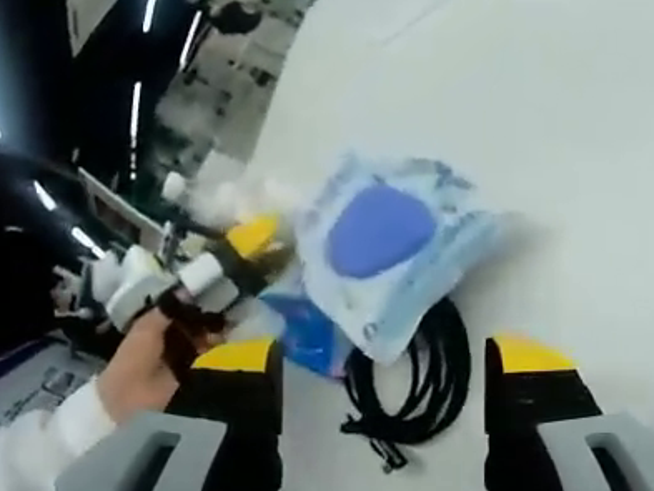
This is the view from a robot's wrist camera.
Pixel (626, 273) and pixel (180, 24): which is further from the camera? Answer: pixel (180, 24)
Would pixel (147, 10) be farther from the viewpoint than pixel (395, 252)? Answer yes or no. Answer: Yes.
Is pixel (608, 97) at less than 0.055m from the camera? Answer yes or no. Answer: No.
please estimate depth for pixel (480, 353)
Measure in metres. Roughly is fine. Answer: 0.18
